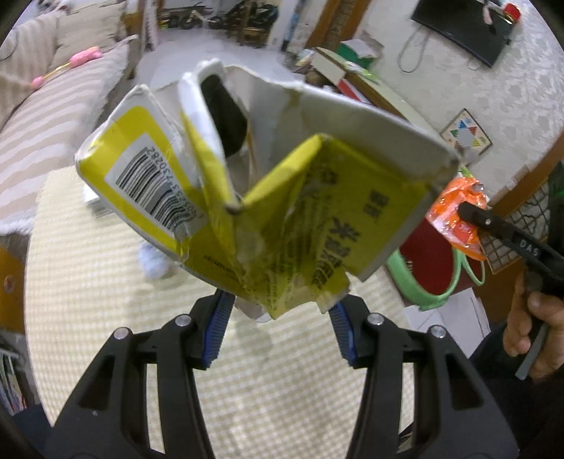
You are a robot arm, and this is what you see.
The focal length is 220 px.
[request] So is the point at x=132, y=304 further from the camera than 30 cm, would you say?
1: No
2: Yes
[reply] 1
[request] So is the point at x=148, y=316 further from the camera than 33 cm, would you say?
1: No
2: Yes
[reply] 1
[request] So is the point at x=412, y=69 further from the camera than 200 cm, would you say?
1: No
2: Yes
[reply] 1
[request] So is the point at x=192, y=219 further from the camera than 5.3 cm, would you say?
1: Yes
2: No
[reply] 1
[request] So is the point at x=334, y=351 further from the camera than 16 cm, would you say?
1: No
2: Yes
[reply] 2
